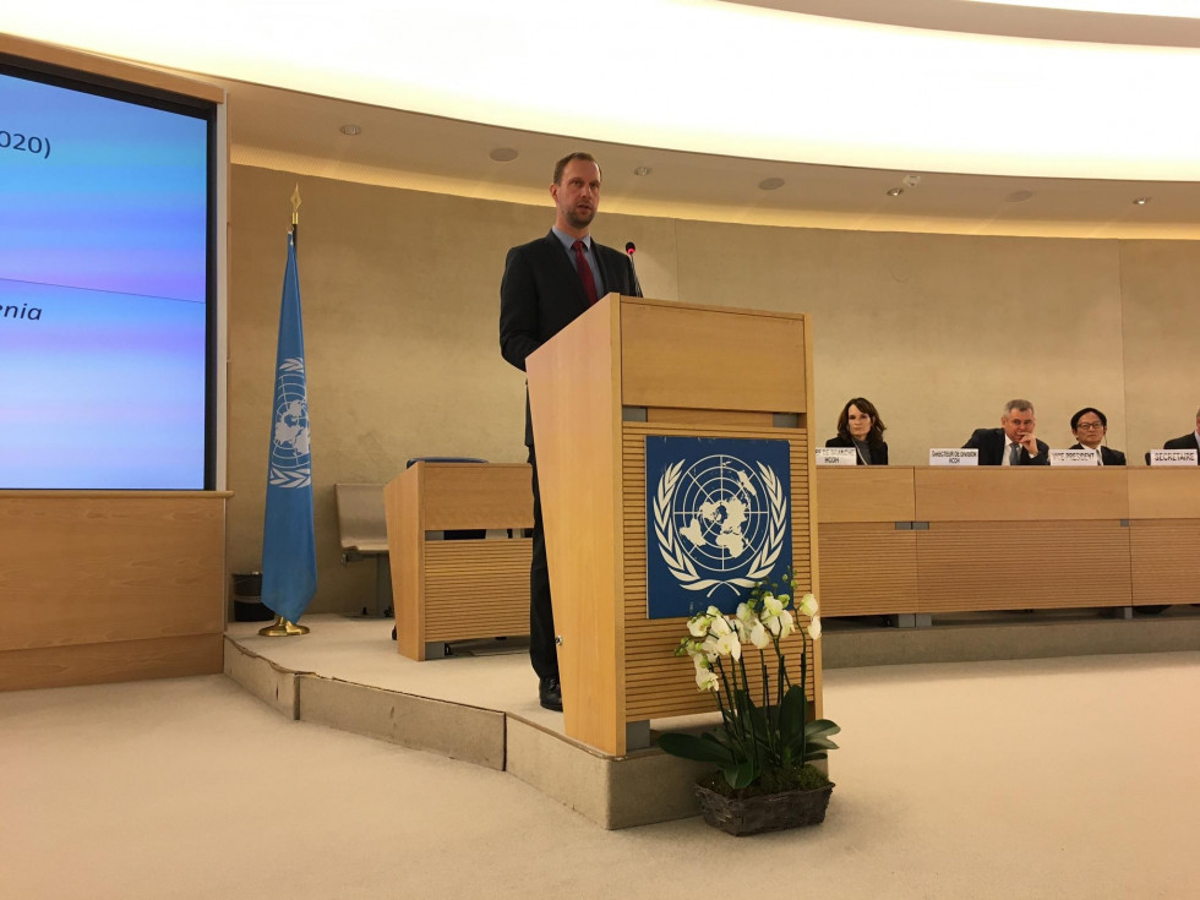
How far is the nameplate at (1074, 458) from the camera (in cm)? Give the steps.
Edge pixels: (1048, 457), (1100, 457)
Real size ≈ 25.7 cm
Size in the image = 1100 − 1048 = 52 px
Focal length ≈ 950 px
Distance from the camera = focal length × real size / size in the image = 950 × 25.7 / 52 = 469.5 cm
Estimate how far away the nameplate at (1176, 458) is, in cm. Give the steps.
Edge pixels: (1147, 457), (1199, 457)
Real size ≈ 26.3 cm
Size in the image = 1199 − 1147 = 52 px
Distance from the camera = focal length × real size / size in the image = 950 × 26.3 / 52 = 480.5 cm
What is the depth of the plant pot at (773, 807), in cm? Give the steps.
Edge pixels: (700, 810), (828, 807)
Real size ≈ 26.8 cm
Size in the image = √((828 − 700)² + (810 − 807)²) = 128 px
Distance from the camera = focal length × real size / size in the image = 950 × 26.8 / 128 = 198.9 cm
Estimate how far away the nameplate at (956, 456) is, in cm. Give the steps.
Edge pixels: (929, 457), (978, 457)
Real size ≈ 23.6 cm
Size in the image = 978 − 929 = 49 px
Distance from the camera = focal length × real size / size in the image = 950 × 23.6 / 49 = 457.6 cm
